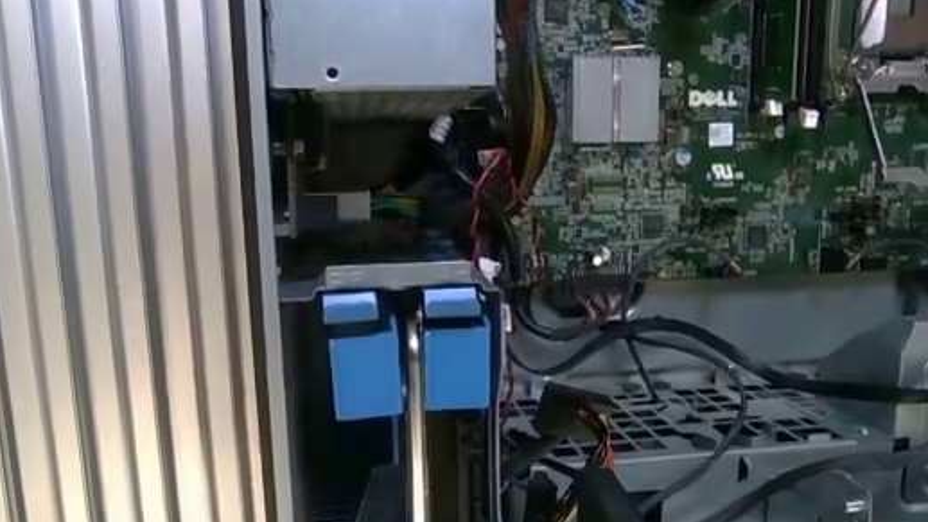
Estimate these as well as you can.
Does the grey box seen at <614, 85> come after or before the image centre in a right-to-left scan? Format: JSON

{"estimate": "before"}

If the robot turned its wrist camera as little as possible so that the motherboard seen at <754, 20> just slipped out of view, would it turn left or right? Format: JSON

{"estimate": "left"}

If you were aiming the camera, would you swing it right or left to put the grey box seen at <614, 85> dead centre? Format: JSON

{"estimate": "right"}

